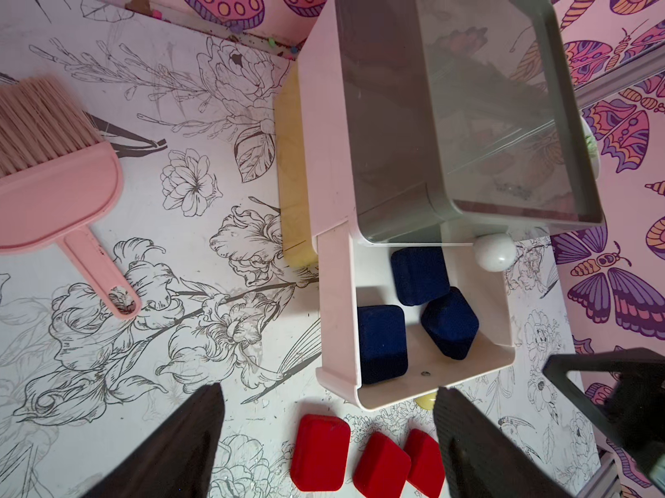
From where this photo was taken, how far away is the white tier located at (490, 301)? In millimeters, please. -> 294 millimeters
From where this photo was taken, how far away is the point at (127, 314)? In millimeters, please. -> 233 millimeters
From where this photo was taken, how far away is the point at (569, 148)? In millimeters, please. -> 234 millimeters
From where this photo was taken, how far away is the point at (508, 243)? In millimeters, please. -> 198 millimeters
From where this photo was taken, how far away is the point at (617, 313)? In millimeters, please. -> 583 millimeters
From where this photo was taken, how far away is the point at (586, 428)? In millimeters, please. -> 579 millimeters
